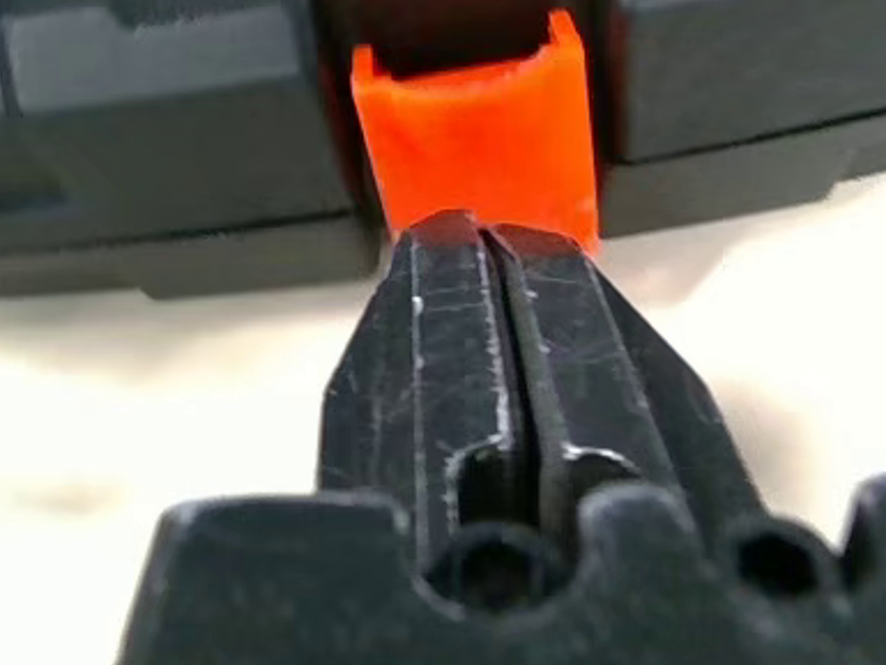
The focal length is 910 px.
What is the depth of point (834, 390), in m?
0.141
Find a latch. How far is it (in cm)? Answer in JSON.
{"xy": [475, 136], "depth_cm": 10.7}
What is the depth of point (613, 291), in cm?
8.2
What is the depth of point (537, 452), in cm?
6.6
